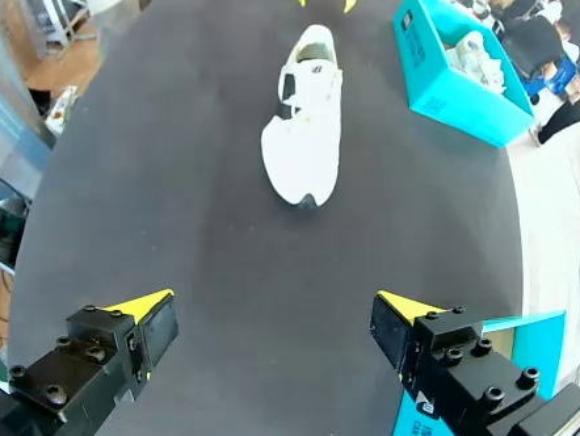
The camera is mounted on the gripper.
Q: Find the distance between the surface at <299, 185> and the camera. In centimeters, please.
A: 35.6 centimeters, roughly.
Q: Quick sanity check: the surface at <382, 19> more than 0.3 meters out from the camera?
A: yes
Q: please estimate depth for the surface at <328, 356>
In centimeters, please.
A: Looks like 34.7 centimeters.
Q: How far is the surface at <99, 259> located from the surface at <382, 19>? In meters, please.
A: Roughly 0.862 meters.
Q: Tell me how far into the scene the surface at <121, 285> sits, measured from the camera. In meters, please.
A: Close to 0.319 meters.
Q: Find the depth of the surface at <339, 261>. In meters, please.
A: Around 0.387 meters.
